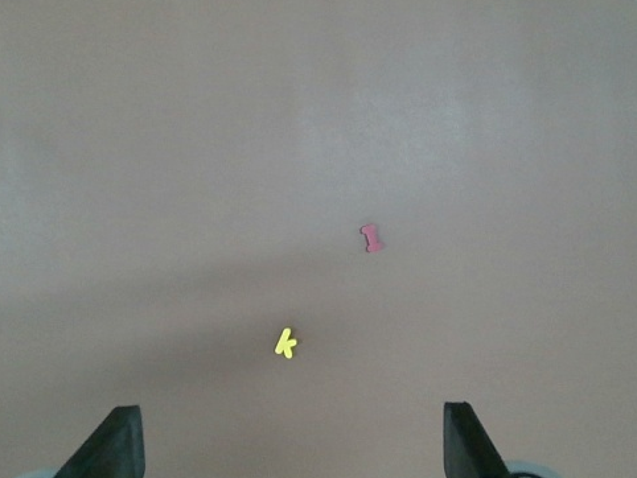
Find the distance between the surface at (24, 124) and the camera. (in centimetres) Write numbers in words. Sixty-two centimetres.
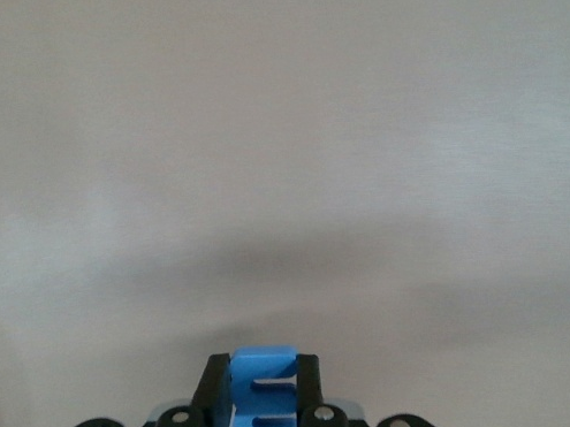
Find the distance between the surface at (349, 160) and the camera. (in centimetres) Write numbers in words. Twenty-five centimetres.
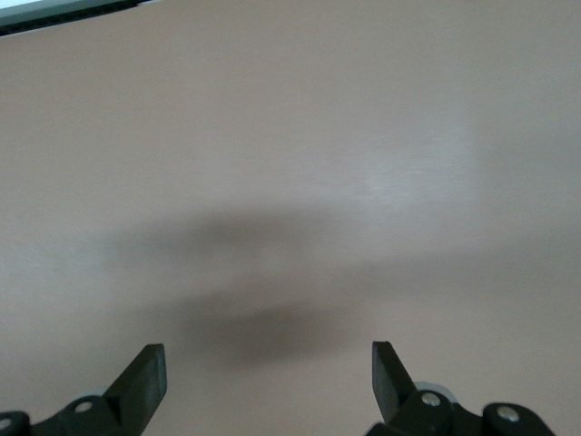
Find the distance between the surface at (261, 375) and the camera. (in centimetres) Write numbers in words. Twenty-five centimetres.
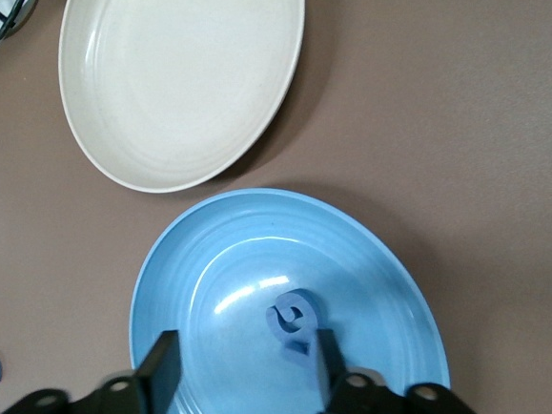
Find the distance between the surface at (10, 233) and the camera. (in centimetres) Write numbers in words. Thirty-five centimetres.
